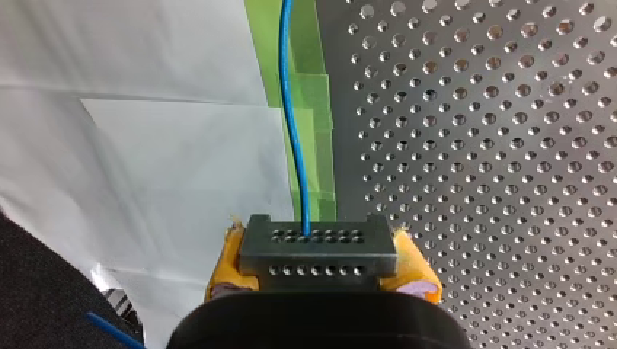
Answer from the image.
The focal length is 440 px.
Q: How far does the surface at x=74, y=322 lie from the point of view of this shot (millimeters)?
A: 553mm
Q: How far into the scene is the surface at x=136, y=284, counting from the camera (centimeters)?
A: 58.5cm
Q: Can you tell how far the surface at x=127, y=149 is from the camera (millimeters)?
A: 425mm
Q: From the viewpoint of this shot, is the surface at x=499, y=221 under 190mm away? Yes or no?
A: no
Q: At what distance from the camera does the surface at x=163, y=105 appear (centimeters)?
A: 37.9cm
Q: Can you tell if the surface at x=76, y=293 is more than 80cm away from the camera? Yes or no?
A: no
